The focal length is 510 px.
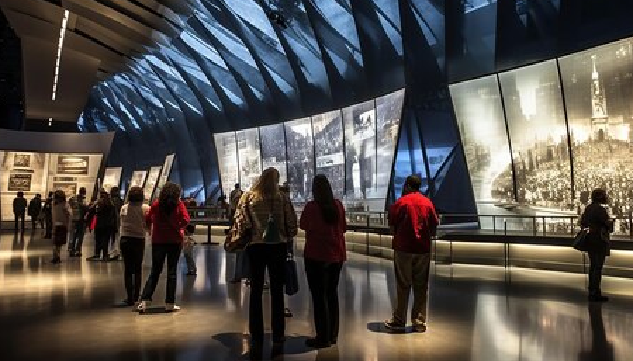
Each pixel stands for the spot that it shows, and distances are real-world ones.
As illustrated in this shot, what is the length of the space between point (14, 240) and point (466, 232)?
44.5 feet

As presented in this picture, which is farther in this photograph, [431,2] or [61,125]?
[61,125]

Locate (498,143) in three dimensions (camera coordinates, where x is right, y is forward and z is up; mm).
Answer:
(4793, 13526, 966)

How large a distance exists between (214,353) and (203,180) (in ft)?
98.9

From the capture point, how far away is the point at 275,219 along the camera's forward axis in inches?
189

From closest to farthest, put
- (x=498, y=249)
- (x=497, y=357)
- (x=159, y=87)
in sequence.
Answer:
(x=497, y=357), (x=498, y=249), (x=159, y=87)

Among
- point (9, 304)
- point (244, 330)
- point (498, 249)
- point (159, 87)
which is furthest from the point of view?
point (159, 87)

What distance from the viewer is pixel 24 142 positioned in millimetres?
22945

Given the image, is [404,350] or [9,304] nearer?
[404,350]

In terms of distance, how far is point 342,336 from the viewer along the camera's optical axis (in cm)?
504

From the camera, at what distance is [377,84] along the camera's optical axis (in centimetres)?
1729

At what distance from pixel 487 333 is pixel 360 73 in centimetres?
1399

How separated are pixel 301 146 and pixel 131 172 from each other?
80.6 feet

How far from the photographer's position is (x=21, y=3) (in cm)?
1555

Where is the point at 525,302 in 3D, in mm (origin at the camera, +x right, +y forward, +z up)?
(2758, 6850, -1613)

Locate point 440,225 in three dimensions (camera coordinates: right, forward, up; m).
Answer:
(2.89, 11.97, -1.04)

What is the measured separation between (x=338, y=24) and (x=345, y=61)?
139 centimetres

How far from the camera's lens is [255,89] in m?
24.3

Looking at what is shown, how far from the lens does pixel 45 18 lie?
54.6 feet

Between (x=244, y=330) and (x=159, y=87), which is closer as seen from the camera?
(x=244, y=330)

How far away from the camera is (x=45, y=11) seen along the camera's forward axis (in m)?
16.0

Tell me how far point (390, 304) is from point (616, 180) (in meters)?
7.08

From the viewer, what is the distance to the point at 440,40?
14281 millimetres
